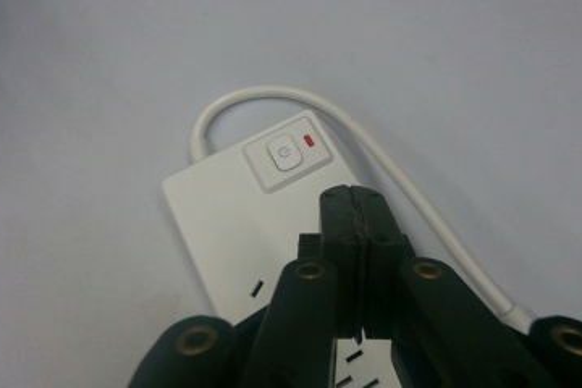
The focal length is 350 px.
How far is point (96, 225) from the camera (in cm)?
18.7
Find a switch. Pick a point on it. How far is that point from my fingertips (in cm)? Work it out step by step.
Where the fingertips would meet: at (345, 220), depth: about 11.2 cm
Switch: at (283, 149), depth: about 17.2 cm
Forward = object depth - fingertip depth = 17.2 - 11.2 = 6.0 cm
Right of the fingertips: about -2.5 cm
Down from the fingertips: about -3.0 cm
Straight-line distance = sqrt(forward^2 + right^2 + down^2) = sqrt(6.0^2 + (-2.5)^2 + (-3.0)^2) = 7.2 cm
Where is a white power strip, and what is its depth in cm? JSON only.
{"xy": [243, 196], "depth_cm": 16.6}
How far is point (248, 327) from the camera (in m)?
0.07
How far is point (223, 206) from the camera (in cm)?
16.5
